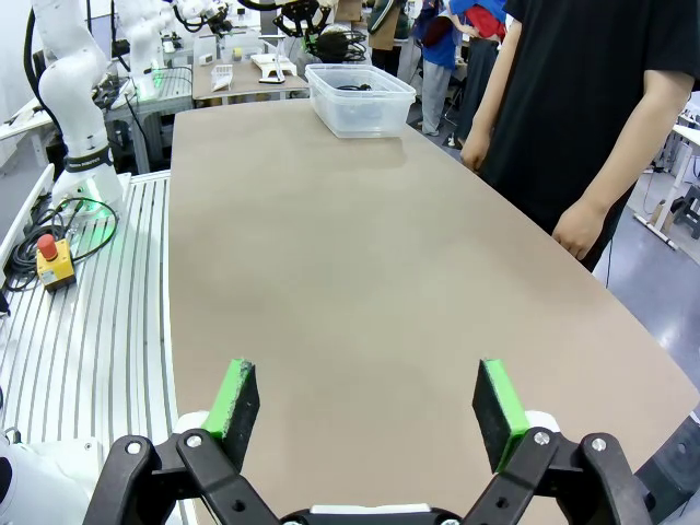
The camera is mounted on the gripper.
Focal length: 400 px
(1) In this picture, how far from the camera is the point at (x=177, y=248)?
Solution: About 528 millimeters.
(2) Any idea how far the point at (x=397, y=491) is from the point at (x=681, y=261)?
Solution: About 3179 millimeters.
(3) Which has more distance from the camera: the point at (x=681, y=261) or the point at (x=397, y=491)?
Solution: The point at (x=681, y=261).
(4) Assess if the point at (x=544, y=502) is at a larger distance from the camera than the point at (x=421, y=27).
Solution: No.
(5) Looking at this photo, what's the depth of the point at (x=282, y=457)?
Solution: About 315 millimeters.
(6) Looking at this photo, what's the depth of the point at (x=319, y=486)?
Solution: About 297 millimeters.
